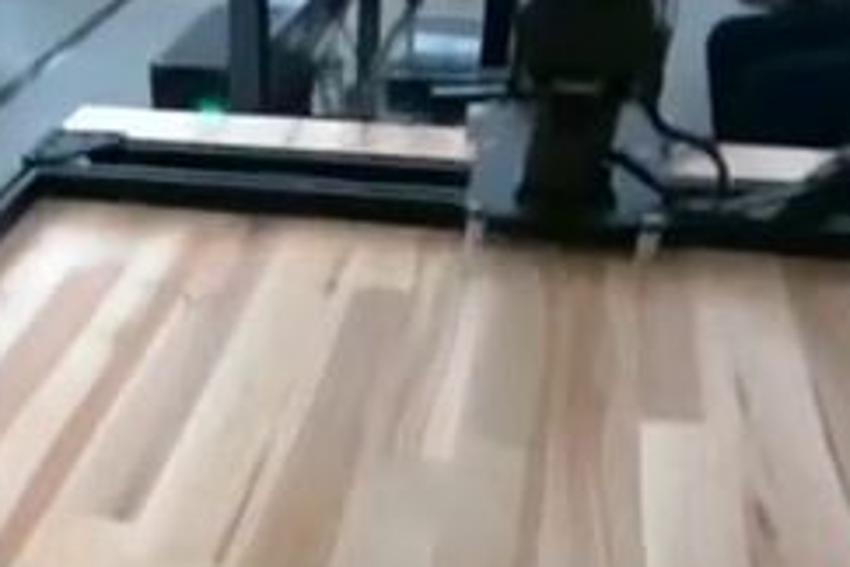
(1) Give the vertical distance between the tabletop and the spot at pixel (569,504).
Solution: The spot at pixel (569,504) is 0.000 meters above the tabletop.
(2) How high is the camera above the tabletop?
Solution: The lens's height over the tabletop is 0.325 meters.
